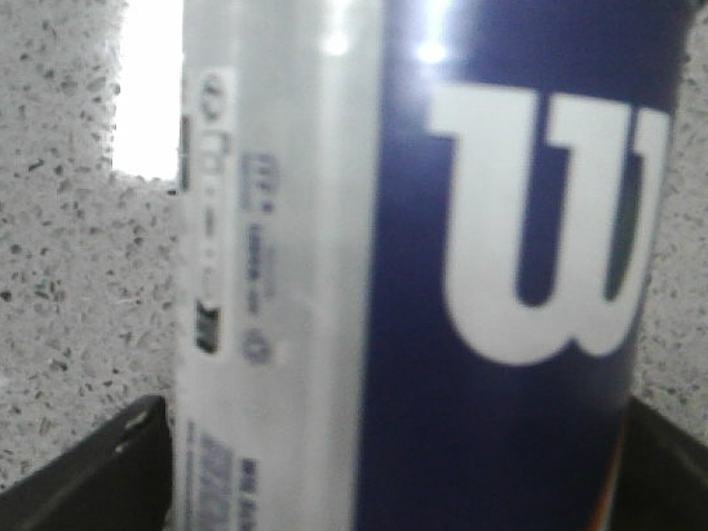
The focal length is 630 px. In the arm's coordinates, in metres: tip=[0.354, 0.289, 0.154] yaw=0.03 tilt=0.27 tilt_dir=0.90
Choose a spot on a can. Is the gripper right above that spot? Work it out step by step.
Can: pixel (412, 296)
Where the gripper would land: (398, 441)
Gap right in the picture: about -0.006 m (measured parallel to the ground, though from here the point appears right of the landing spot)
Gap up in the picture: about 0.036 m
Picture right, in the arm's axes = (cos(yaw), sin(yaw)) = (cos(0.03), sin(0.03)) = (1.000, 0.030)
Picture up, in the arm's axes = (-sin(yaw), cos(yaw)) = (-0.030, 1.000)
Move = gap right * picture right + gap up * picture up = -0.006 * (1.000, 0.030) + 0.036 * (-0.030, 1.000) = (-0.007, 0.036) m
Target = tip + move = (0.354, 0.289) + (-0.007, 0.036) = (0.347, 0.325) m
Distance to move = sqrt((-0.007)^2 + 0.036^2) = 0.037 m
Lined up (within 0.02 m)? 0.037 >= 0.02, so no
